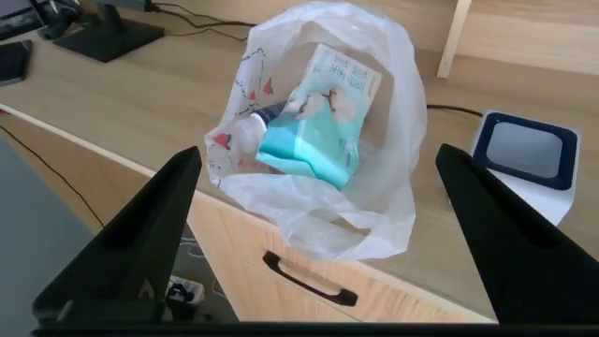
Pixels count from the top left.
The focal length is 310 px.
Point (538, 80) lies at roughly 18 in from the camera.
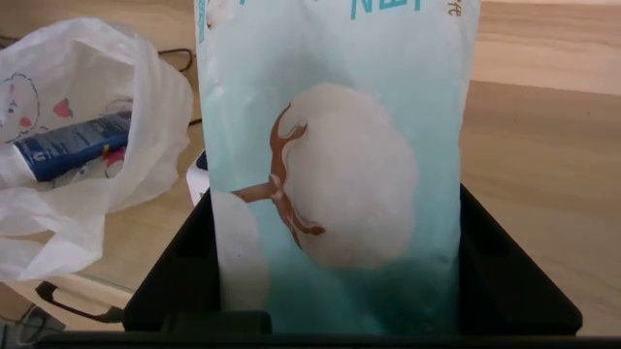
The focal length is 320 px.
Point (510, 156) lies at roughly 15 in from the camera.
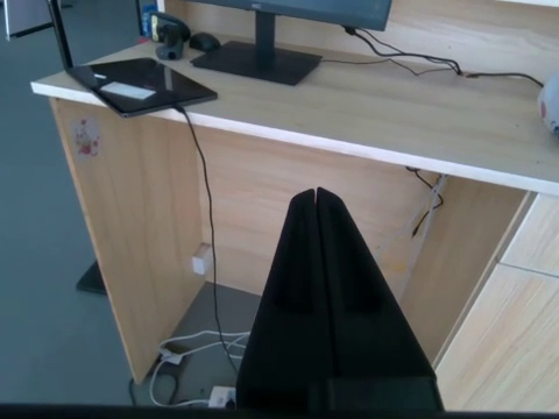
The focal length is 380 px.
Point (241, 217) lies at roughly 52 in from the camera.
